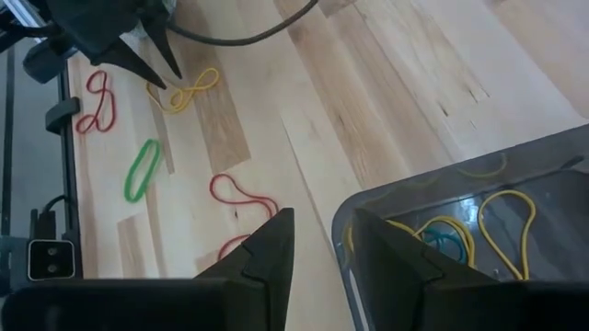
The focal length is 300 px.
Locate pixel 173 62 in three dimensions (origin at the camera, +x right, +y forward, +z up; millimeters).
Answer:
(-136, 330, 118)

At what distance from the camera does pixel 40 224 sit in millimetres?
323

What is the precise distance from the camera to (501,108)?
24.9 cm

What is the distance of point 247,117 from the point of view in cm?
32.4

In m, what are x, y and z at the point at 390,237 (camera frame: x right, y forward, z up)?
(0.025, 0.080, -0.019)

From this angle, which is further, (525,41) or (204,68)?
(204,68)

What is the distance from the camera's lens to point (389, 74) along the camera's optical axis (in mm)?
288

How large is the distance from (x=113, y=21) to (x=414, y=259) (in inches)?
11.75

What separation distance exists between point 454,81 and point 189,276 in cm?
31.0

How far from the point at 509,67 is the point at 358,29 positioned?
144mm

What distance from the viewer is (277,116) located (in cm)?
31.3

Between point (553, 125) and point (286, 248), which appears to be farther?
point (553, 125)

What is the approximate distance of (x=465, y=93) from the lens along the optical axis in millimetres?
261

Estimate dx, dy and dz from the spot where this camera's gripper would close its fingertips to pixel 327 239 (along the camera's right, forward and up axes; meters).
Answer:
(0.017, 0.154, -0.045)

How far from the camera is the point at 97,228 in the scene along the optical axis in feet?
1.132

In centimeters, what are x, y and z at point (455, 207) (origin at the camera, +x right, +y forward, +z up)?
(12.6, 23.6, -3.1)

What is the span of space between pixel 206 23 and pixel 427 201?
1.113 ft

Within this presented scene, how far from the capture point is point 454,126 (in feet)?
0.843

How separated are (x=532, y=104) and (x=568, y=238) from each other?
0.108 m

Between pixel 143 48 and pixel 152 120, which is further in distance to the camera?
pixel 143 48

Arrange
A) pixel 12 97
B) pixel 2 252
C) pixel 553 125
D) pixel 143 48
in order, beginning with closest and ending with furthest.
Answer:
pixel 553 125 → pixel 2 252 → pixel 143 48 → pixel 12 97

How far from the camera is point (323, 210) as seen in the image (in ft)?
0.890

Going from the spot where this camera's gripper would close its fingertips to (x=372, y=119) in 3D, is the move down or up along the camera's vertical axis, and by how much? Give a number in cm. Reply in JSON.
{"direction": "up", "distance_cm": 6.4}

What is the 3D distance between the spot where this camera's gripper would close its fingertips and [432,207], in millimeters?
166

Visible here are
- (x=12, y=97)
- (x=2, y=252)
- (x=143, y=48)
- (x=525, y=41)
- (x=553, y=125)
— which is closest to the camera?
(x=553, y=125)

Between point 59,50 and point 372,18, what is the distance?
12.01 inches

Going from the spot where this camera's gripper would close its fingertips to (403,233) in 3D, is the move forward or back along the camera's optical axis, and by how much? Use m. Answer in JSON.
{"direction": "back", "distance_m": 0.027}
